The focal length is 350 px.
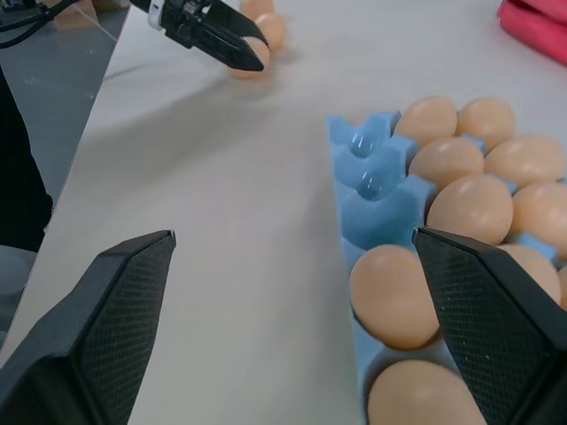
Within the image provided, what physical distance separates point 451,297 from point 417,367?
25 mm

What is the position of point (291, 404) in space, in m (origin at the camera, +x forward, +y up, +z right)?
(0.135, -0.075, 0.005)

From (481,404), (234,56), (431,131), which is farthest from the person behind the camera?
(234,56)

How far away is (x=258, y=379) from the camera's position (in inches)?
5.72

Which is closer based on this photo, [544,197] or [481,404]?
[481,404]

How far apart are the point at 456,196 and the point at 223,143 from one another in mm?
174

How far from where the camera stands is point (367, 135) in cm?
20.7

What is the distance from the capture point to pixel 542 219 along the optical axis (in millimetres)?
137

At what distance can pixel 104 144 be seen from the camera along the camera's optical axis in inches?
10.97

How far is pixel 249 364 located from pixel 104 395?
96 mm

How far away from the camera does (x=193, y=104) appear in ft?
0.996

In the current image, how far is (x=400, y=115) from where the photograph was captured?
0.210 meters

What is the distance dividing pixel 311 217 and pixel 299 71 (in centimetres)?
18.4

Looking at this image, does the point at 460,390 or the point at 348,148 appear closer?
the point at 460,390

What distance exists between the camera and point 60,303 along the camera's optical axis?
6.3 centimetres

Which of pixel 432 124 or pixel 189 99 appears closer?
pixel 432 124

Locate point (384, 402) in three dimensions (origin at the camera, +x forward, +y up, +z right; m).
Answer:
(0.096, -0.053, 0.029)

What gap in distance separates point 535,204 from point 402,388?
99mm

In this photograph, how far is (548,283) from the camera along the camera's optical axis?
4.02 inches

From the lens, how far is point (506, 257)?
7.4 cm

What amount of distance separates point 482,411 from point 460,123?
162mm

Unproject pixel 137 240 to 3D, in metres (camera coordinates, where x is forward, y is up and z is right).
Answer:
(0.088, -0.007, -0.036)

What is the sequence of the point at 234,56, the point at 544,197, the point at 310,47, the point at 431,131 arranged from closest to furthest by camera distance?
1. the point at 544,197
2. the point at 431,131
3. the point at 234,56
4. the point at 310,47
